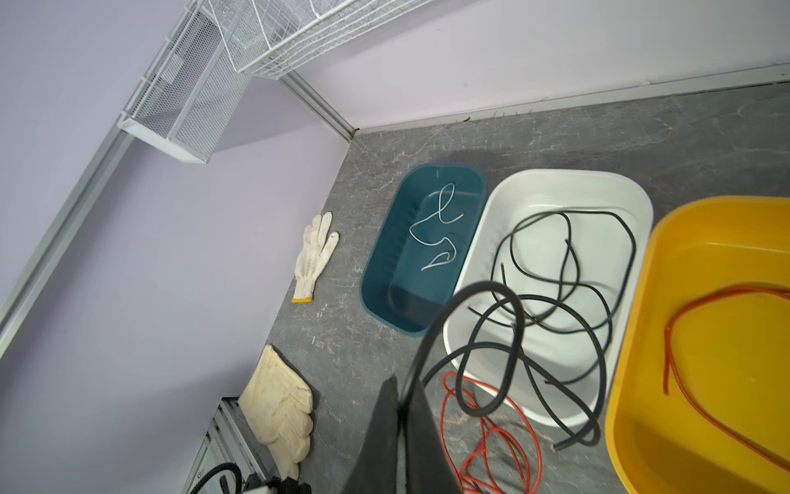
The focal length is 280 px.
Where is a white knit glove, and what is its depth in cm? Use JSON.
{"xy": [319, 245], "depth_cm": 66.3}
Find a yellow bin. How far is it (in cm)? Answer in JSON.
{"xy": [720, 242], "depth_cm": 26.2}
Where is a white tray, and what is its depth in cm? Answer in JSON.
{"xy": [533, 191], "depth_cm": 36.5}
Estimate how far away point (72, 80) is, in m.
0.44
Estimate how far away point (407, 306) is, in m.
0.45
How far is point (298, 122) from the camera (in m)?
0.71
